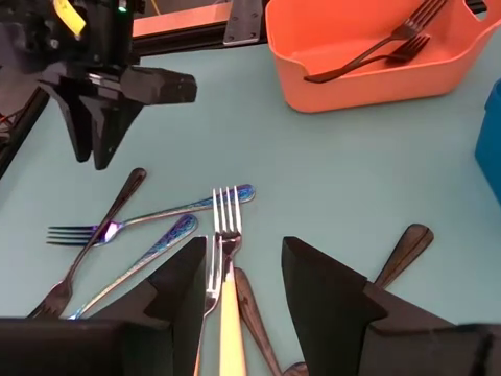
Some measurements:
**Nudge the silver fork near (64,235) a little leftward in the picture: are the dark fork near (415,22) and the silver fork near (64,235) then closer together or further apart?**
further apart

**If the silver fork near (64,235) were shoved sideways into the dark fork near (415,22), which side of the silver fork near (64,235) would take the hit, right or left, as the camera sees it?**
right

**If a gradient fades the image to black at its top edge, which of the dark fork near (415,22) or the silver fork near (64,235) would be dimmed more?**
the dark fork

